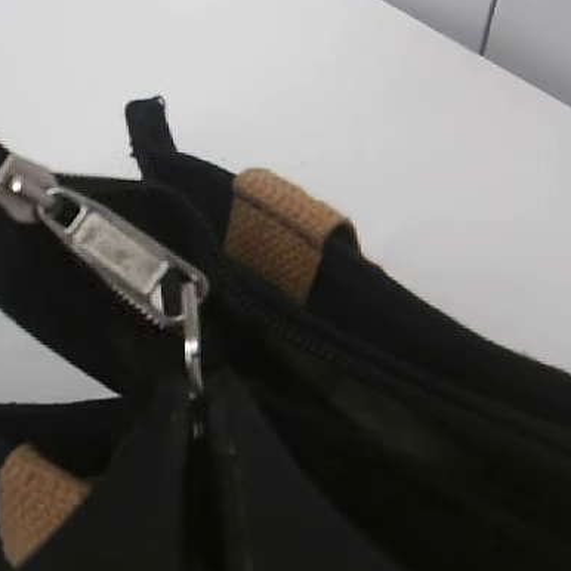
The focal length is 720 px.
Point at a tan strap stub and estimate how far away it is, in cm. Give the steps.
Location: (280, 227)
Edge pixels: (232, 208), (320, 257)
Span in pixels = sqrt((320 - 232)**2 + (257 - 208)**2) = 101 px
True span ~ 2.6 cm
Depth = focal length * true span / span in pixels = 720 * 2.6 / 101 = 18.5 cm
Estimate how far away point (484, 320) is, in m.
0.33
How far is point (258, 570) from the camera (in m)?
0.07
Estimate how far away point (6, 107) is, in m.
0.43
